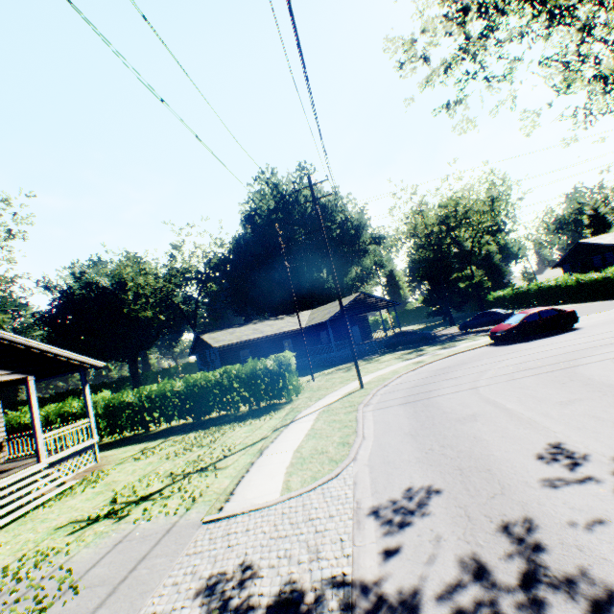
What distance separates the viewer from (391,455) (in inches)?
305

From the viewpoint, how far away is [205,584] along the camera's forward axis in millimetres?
4801

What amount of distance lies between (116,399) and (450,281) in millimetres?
51202

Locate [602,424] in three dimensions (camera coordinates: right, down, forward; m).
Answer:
(6.53, 2.59, 6.77)

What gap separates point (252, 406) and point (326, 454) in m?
9.40

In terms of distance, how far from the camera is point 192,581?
4953mm

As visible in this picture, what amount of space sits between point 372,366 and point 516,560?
735 inches

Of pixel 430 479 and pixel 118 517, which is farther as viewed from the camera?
pixel 118 517

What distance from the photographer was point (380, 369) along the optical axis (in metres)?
20.4

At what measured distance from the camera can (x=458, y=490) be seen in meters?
5.65

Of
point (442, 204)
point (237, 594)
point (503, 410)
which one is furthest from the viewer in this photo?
point (442, 204)

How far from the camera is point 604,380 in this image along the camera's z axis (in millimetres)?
9305

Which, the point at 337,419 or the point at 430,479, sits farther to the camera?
the point at 337,419

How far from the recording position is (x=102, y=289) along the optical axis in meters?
57.9

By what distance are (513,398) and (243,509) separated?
8529mm

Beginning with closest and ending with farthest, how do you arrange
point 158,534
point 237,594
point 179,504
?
point 237,594 < point 158,534 < point 179,504

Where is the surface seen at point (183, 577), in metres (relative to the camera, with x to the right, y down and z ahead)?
(-2.06, 4.51, 5.13)

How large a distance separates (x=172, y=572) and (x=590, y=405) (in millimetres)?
10164

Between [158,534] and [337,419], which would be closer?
[158,534]

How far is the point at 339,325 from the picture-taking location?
125 ft

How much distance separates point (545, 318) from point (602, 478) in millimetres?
17143

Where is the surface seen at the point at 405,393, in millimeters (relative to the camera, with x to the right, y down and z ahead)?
(4254, 3756, 13281)

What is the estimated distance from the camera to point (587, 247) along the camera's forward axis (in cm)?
3622
